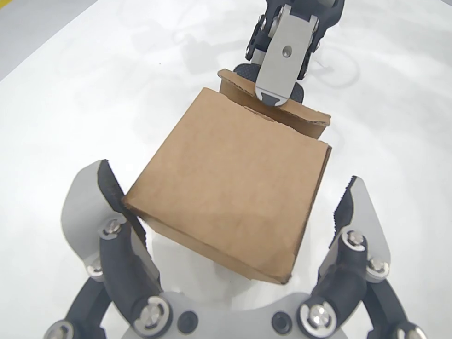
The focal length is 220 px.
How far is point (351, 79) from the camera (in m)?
0.267
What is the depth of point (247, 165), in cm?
11.1
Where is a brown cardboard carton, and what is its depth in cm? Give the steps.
Position in the image: (231, 184)
Endpoints: (164, 141), (311, 207)
Size in pixels = √((311 − 164)² + (207 − 141)²) = 161 px
Actual size ≈ 8.0 cm
Depth = focal length × actual size ÷ size in pixels = 220 × 8.0 ÷ 161 = 10.9 cm
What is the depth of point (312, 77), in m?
0.259
